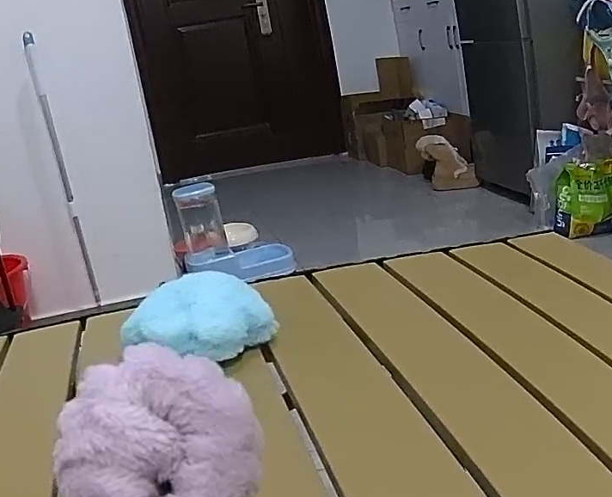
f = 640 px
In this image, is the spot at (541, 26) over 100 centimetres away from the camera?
Yes
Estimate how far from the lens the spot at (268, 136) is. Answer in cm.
395.0 centimetres
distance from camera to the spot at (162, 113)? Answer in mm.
3760 millimetres
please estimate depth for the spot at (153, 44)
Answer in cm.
365.7 centimetres
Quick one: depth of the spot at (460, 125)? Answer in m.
3.300 metres
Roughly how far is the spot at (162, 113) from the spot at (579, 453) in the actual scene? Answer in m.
3.749 metres
